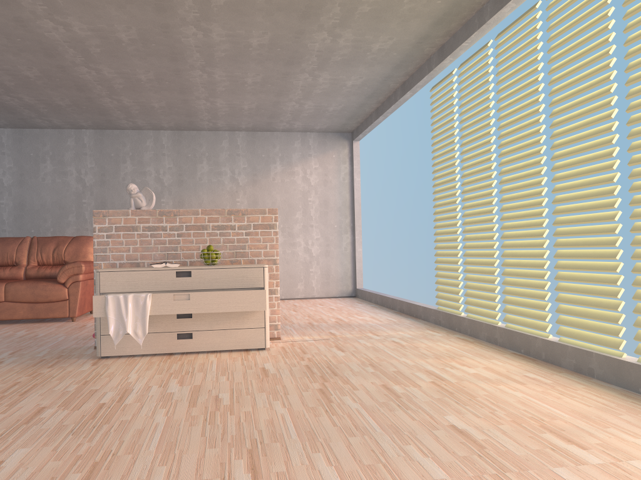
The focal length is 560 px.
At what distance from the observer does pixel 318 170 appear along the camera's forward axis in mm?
8241

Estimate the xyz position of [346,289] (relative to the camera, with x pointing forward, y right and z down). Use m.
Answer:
(8.27, 0.39, 0.74)

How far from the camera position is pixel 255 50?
4841 mm

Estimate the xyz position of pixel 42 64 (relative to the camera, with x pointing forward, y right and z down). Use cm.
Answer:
(506, -254, -161)

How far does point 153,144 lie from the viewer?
7855 mm

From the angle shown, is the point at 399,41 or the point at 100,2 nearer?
the point at 100,2

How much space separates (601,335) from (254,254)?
2.54m

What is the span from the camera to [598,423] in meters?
2.18

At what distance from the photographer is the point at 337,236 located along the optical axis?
827 cm

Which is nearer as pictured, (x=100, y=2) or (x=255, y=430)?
(x=255, y=430)

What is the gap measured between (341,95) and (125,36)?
258 cm

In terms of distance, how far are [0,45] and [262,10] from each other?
2300 millimetres

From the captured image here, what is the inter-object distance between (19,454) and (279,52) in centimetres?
387

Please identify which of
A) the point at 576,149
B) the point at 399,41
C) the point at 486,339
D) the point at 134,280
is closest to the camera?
the point at 576,149

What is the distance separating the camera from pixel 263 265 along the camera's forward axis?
3.98 meters

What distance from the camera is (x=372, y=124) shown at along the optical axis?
7.17 metres

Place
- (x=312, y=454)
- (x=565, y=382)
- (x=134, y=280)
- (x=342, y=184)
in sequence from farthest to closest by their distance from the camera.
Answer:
(x=342, y=184), (x=134, y=280), (x=565, y=382), (x=312, y=454)

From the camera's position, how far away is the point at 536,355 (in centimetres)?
346

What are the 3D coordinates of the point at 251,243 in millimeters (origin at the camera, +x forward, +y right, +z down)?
(4423, -551, 27)

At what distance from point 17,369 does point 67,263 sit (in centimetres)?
336

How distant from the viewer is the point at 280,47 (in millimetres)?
4798

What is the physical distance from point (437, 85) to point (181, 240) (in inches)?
104

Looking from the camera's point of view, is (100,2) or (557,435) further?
(100,2)
